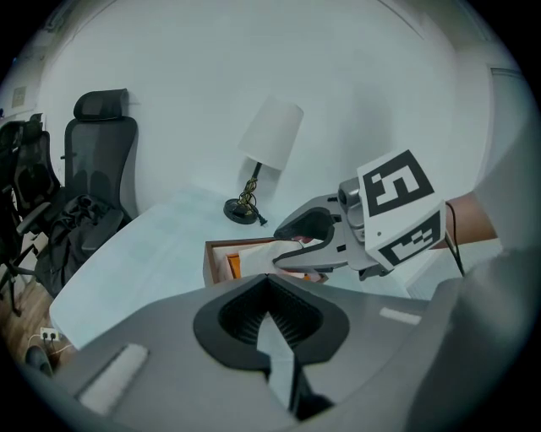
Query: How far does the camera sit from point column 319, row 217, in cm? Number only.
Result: 17.0
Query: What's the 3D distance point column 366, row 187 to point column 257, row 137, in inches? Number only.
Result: 10.9
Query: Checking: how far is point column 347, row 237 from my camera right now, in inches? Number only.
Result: 4.7
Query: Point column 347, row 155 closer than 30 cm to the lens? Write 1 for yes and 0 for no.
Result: 0
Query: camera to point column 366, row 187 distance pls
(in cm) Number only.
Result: 10.3
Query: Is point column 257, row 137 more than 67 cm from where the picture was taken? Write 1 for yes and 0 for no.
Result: 0
